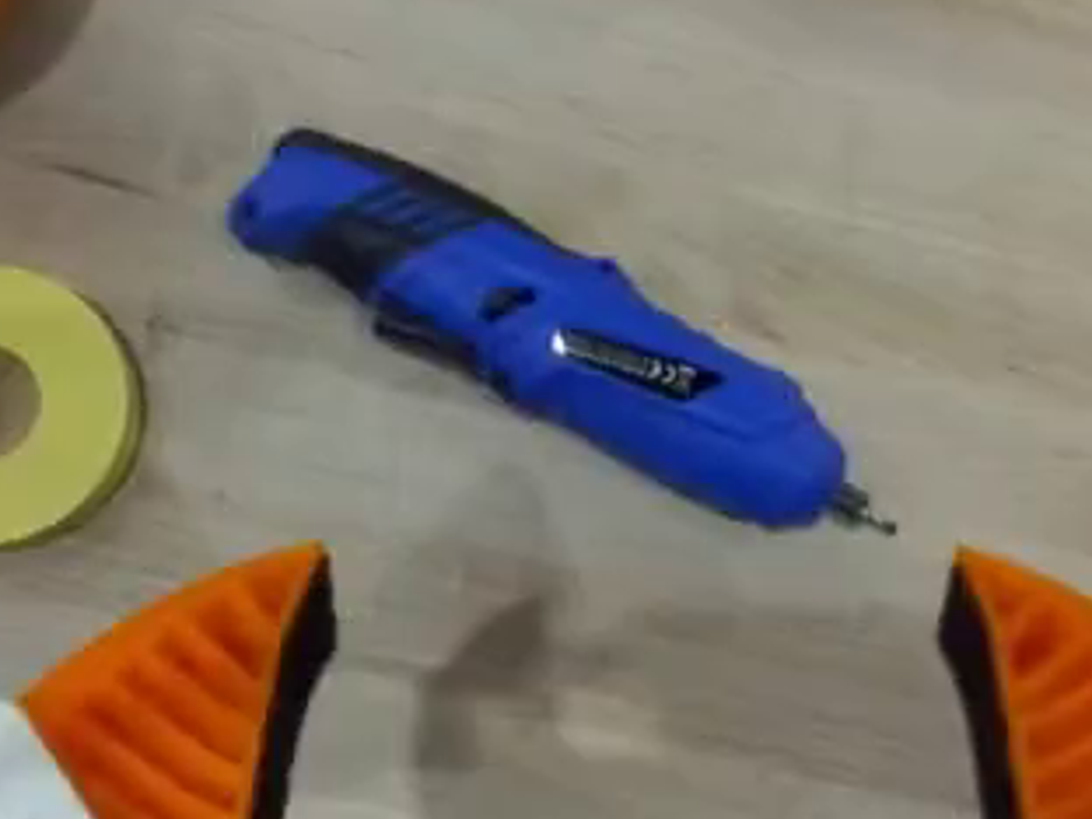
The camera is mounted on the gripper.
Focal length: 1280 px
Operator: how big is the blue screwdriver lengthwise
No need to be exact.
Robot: ~8 inches.
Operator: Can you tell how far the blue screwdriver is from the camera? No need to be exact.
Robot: ~15 inches.
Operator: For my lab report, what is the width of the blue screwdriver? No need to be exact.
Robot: ~2 inches.
